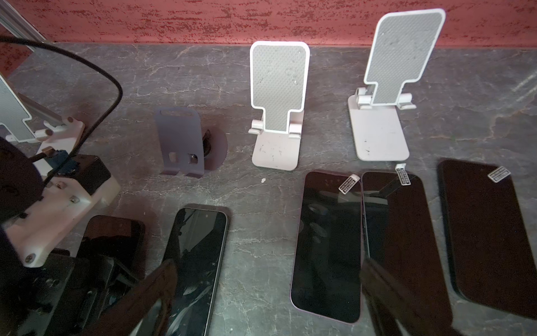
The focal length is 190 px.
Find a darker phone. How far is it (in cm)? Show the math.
Position in the image: (325, 285)
Endpoints: (296, 244), (360, 249)
Apparent size = √((360 - 296)² + (249 - 244)²) = 64 px
Real size ≈ 7.0 cm
Distance from the camera = focal length × real size / apparent size = 190 × 7.0 / 64 = 20.8 cm
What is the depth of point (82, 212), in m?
0.165
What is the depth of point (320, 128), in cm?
29.4
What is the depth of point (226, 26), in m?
0.411
